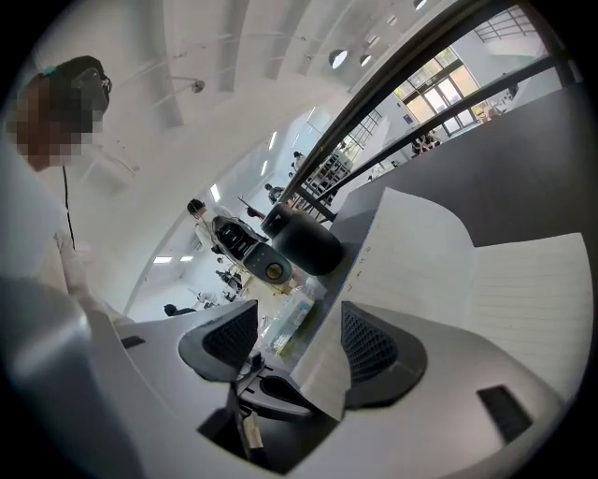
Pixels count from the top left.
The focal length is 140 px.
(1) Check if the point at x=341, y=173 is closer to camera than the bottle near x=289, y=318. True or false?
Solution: False.
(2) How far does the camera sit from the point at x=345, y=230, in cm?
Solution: About 43.7 centimetres.
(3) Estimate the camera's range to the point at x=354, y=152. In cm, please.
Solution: About 426.7 centimetres.
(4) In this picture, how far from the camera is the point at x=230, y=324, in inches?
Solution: About 2.4 inches.
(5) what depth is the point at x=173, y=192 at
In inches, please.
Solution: About 71.1 inches.
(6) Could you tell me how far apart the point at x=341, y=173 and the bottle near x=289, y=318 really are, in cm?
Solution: About 450.4 centimetres.
